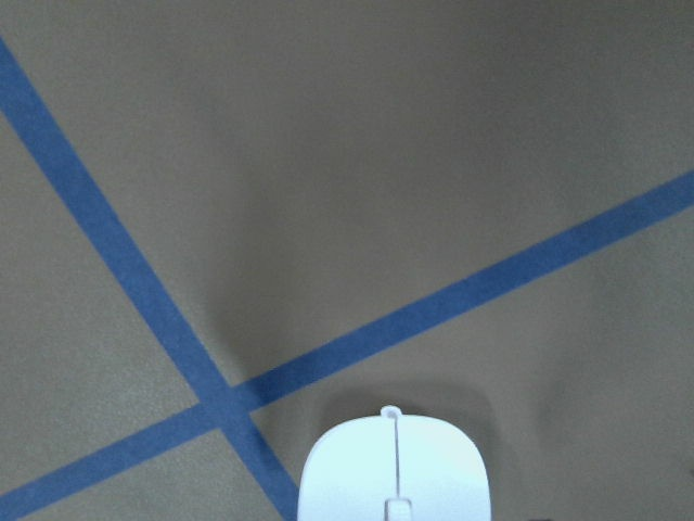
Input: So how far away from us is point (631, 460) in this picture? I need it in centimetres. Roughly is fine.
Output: 18 centimetres
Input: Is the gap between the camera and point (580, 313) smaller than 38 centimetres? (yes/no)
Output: yes
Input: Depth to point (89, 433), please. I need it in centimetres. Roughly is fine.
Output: 16 centimetres
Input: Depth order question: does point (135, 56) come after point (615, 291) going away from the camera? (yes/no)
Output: no
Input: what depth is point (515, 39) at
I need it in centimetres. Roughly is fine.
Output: 13 centimetres
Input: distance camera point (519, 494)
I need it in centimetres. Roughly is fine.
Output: 18 centimetres
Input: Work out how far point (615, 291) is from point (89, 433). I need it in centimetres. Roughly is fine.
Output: 17 centimetres
